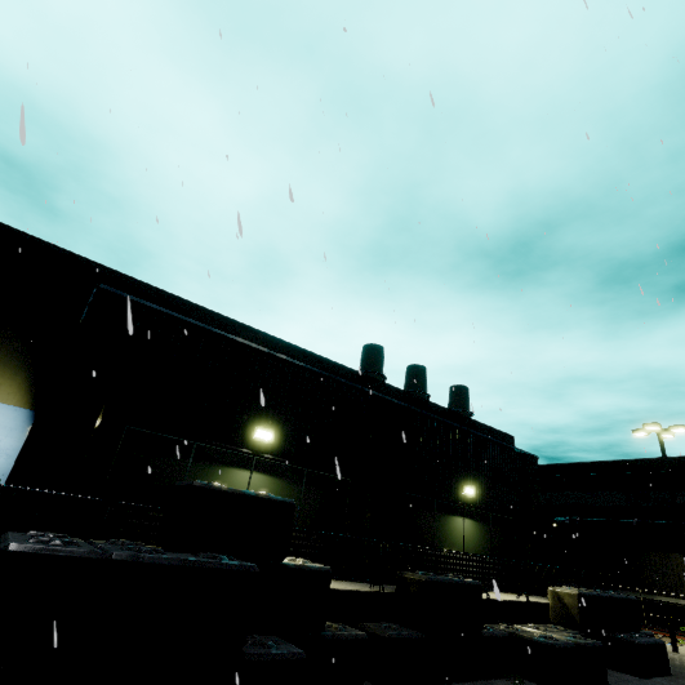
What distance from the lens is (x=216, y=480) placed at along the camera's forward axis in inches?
376

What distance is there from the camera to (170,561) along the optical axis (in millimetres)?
5235

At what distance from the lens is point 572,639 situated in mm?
10185

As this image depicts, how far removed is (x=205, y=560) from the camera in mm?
5514

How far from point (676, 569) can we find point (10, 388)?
3519cm

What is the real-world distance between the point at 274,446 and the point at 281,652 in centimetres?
507

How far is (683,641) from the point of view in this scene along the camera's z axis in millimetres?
19829

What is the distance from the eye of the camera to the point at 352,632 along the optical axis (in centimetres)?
758

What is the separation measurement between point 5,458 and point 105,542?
34.2 ft

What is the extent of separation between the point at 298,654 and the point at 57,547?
11.5 feet

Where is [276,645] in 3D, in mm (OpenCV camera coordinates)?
(-929, 4347, 6035)

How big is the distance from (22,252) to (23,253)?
78mm

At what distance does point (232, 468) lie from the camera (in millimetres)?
9850

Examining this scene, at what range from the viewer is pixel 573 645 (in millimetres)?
9633

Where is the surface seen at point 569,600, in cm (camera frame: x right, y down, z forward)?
(674, 764, 1219)

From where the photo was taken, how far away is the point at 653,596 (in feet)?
82.1

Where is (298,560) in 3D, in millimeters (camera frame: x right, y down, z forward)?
(-782, 3975, 7630)

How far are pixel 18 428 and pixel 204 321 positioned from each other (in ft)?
23.8
